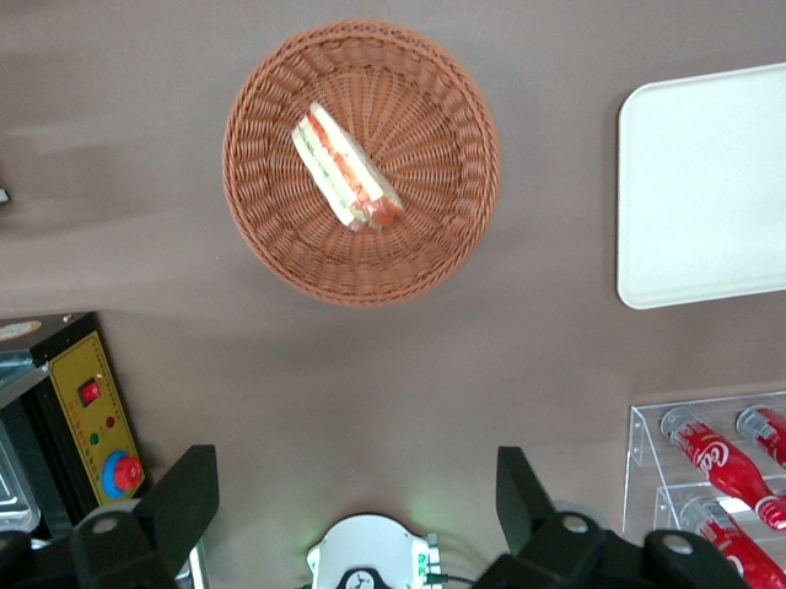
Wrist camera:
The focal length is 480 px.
How distant is the sandwich from the gripper fingertips? No need to be exact. Answer in a sentence.
It's 32 centimeters.
